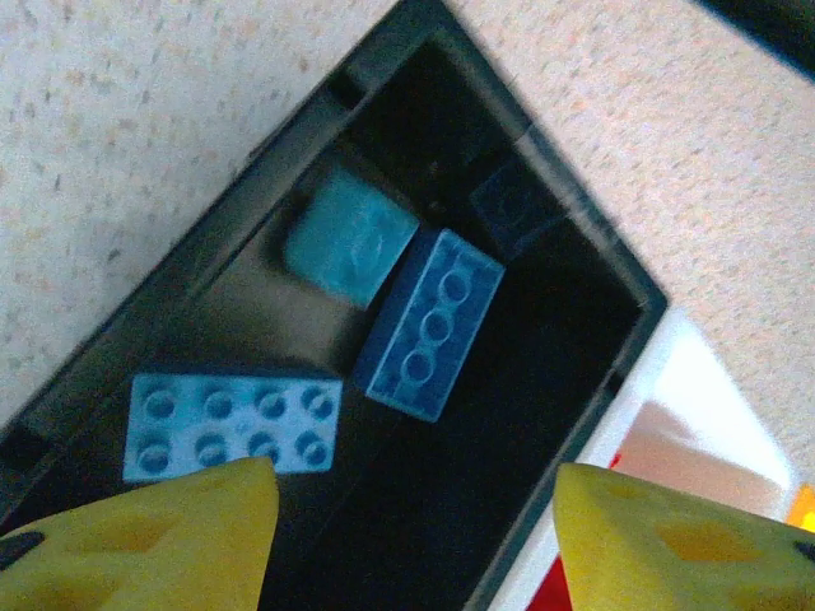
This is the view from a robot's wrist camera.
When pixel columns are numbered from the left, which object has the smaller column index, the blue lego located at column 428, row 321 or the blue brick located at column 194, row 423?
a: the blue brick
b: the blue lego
a
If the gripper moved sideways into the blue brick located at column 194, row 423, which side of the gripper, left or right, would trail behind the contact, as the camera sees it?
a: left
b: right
b
